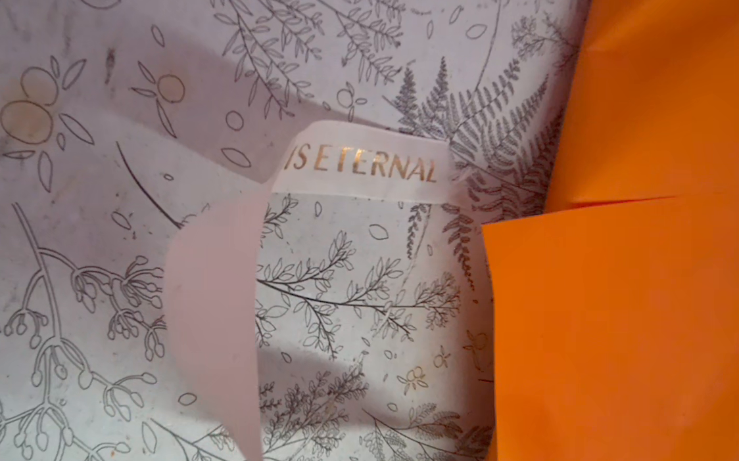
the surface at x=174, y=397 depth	13.8 centimeters
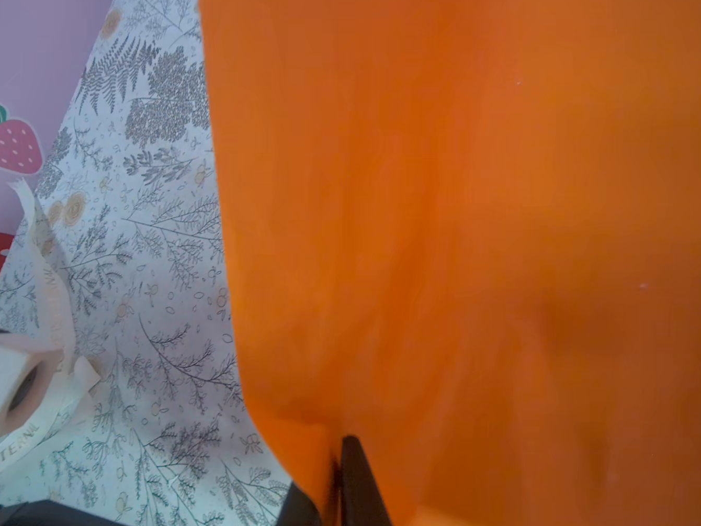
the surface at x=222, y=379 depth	24.3 centimeters
